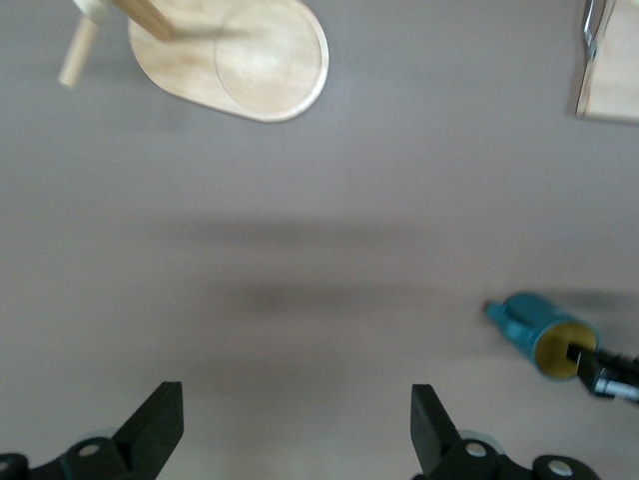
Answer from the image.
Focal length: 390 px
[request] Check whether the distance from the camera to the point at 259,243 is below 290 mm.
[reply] no
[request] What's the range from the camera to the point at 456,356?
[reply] about 54.8 cm
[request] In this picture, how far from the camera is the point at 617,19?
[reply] about 43.6 cm
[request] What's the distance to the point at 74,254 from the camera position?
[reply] about 47.8 cm
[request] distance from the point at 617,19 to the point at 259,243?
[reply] about 48.8 cm
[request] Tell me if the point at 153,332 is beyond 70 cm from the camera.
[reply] no
